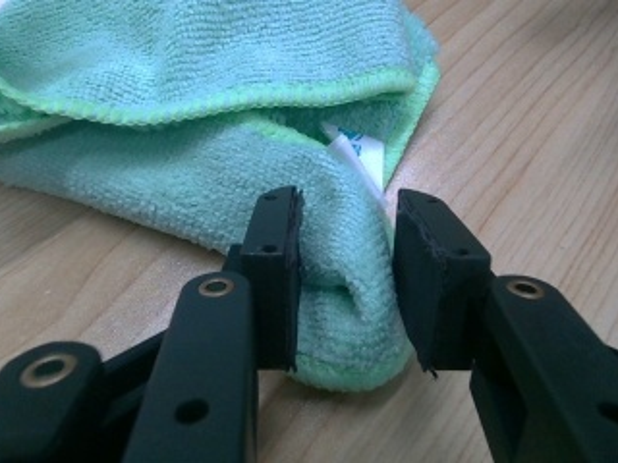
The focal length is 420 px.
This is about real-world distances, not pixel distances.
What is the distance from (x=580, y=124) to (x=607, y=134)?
1.0 centimetres

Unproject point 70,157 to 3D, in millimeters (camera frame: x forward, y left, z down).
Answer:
(102, 58, -18)

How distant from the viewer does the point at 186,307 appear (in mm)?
65

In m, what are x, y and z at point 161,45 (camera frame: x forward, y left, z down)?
(0.108, 0.038, -0.048)

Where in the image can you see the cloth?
(182, 58)

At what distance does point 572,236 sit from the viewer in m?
0.12

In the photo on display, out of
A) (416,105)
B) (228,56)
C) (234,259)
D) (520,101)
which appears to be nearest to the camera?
(234,259)

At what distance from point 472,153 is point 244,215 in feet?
0.28

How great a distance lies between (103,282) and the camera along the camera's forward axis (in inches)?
4.31

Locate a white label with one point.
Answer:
[360, 157]

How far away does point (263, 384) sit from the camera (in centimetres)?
9.9

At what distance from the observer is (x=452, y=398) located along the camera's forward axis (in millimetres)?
100

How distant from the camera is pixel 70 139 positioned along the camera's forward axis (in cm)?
10.4

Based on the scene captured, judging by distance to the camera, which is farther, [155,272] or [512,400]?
[155,272]

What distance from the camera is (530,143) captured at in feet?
0.47

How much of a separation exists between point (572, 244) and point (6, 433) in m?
0.14

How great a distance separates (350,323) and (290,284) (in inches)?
0.74

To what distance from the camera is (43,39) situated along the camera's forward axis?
4.41 inches

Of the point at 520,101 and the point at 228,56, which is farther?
the point at 520,101
